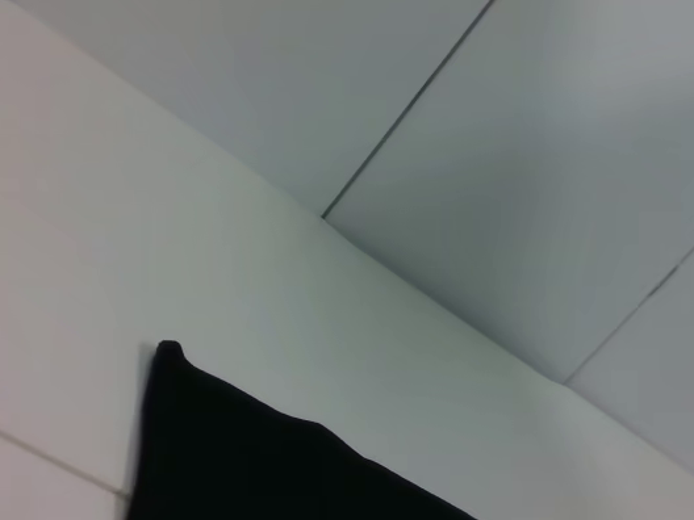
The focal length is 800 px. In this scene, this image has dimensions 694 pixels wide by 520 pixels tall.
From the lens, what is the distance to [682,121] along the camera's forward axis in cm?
86.4

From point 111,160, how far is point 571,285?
552 mm

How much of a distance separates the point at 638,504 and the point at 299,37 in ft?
1.837

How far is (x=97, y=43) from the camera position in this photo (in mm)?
800

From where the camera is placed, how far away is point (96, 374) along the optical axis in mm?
363

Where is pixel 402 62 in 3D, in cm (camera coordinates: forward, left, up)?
(82.8, -5.7, 20.3)

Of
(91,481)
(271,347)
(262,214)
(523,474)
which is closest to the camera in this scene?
(91,481)

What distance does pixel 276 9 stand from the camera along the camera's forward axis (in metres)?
0.802

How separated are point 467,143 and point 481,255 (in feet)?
0.425

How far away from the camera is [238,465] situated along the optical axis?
1.209 feet

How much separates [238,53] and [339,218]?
204mm

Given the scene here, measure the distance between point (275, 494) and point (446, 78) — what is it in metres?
0.568

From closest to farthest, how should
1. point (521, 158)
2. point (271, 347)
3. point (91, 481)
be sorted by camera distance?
point (91, 481), point (271, 347), point (521, 158)

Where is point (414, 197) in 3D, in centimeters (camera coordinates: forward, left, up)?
(87.7, -7.4, 6.8)

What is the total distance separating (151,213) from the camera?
561 mm

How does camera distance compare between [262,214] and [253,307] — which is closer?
[253,307]

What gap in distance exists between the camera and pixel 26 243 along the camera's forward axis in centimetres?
41.6

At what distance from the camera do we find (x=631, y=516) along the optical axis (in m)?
0.717

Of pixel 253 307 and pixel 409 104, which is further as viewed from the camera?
pixel 409 104

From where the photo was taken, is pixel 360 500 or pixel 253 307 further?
pixel 253 307

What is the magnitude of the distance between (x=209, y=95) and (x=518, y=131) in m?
0.326

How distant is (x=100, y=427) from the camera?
334 mm

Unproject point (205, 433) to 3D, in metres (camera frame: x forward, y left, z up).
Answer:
(0.371, 0.066, -0.081)
